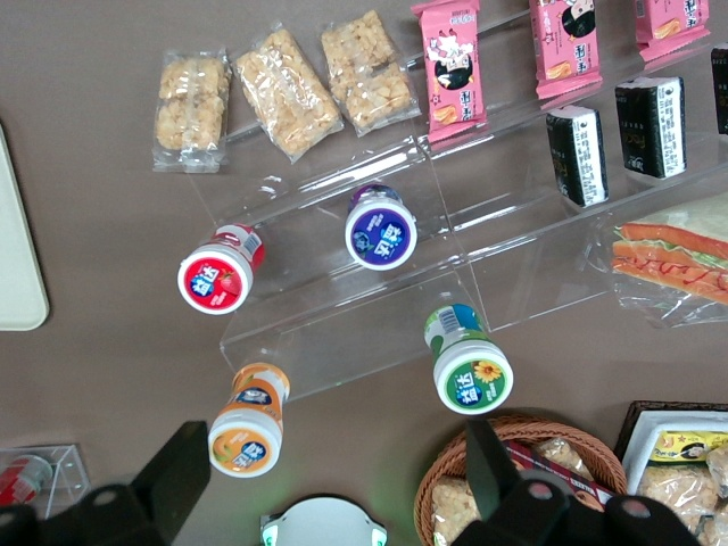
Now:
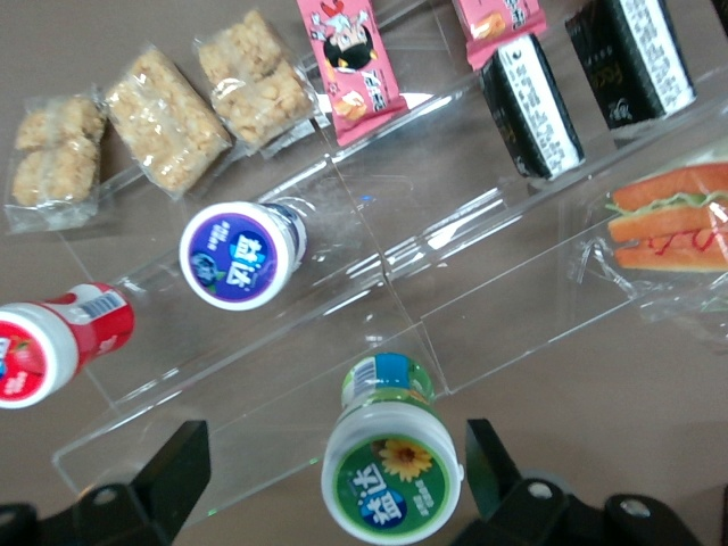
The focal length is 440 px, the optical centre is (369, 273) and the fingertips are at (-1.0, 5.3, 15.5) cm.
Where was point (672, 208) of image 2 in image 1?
[654, 246]
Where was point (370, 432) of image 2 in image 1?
[471, 356]
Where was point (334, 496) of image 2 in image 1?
[444, 387]
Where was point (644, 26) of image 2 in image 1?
[667, 119]
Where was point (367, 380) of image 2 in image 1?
[452, 322]
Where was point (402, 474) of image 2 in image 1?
[483, 379]
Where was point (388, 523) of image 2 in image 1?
[470, 403]
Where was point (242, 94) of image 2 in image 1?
[361, 88]
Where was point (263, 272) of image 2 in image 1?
[398, 248]
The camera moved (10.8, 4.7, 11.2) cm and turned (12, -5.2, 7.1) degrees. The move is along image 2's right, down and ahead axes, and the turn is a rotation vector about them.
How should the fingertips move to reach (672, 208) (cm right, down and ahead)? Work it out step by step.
Match in image 1: (654, 246)
Lens distortion: small
Without the rotation = (654, 246) rotated by (-12, 5.2, -7.1) degrees = (714, 300)
Disparity in y = 300 - 208 = 92 px
Pixels from centre = 300 - 273 = 27 px
Depth = (focal length * move down - pixels from centre * move ahead) / disparity = (440 * 4.7 - 27 * 11.2) / 92 = (2068 - 302.4) / 92 = 1765.6 / 92 = 19.2 cm
Right of the camera: about 13.4 cm
Down from the camera: about -2.9 cm
Offset = (right, down, depth) - fingertips = (13.4, -2.9, 19.2) - (-1.0, 5.3, 15.5) = (14.4, -8.2, 3.7) cm
Between the fingers? no
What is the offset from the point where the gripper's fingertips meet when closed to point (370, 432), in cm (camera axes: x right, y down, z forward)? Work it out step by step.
Match in image 1: (471, 356)
Lens distortion: small
Without the rotation = (471, 356) rotated by (-12, 5.2, -7.1) degrees = (539, 443)
Disparity in x = 539 - 370 = 169 px
Pixels from centre = 539 - 369 = 170 px
Depth = (focal length * move right - pixels from centre * move ahead) / disparity = (440 * 10.8 - 170 * 11.2) / 169 = (4752 - 1904) / 169 = 2848 / 169 = 16.9 cm
Right of the camera = (x - centre x) * depth / focal length = (370 - 369) * 16.9 / 440 = 0.0 cm
Down from the camera = (y - centre y) * depth / focal length = (432 - 273) * 16.9 / 440 = 6.1 cm
Offset = (right, down, depth) - fingertips = (0.0, 6.1, 16.9) - (-1.0, 5.3, 15.5) = (1.0, 0.8, 1.4) cm
Between the fingers? maybe
